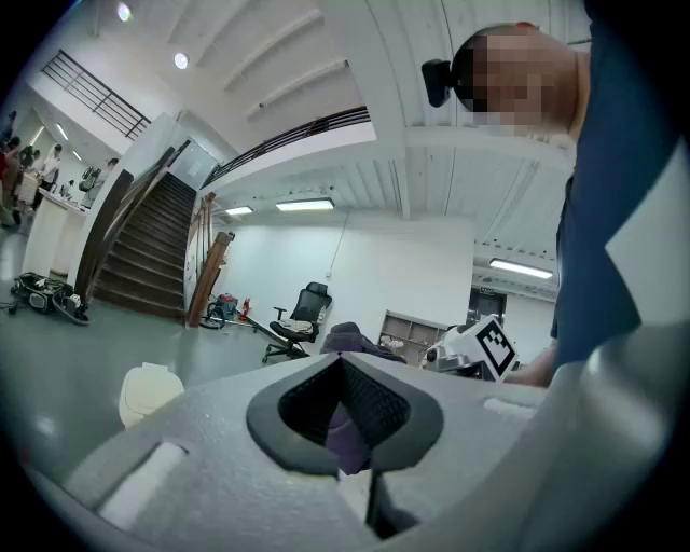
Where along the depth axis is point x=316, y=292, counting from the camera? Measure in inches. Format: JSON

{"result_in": 96.1}

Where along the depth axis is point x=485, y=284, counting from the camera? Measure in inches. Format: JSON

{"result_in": 123.5}

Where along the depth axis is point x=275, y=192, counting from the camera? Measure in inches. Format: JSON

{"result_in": 118.8}

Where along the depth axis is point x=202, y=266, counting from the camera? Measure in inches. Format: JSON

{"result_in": 76.9}

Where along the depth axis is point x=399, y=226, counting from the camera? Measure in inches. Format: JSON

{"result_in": 93.3}

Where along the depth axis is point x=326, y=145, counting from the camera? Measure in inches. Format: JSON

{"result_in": 62.3}

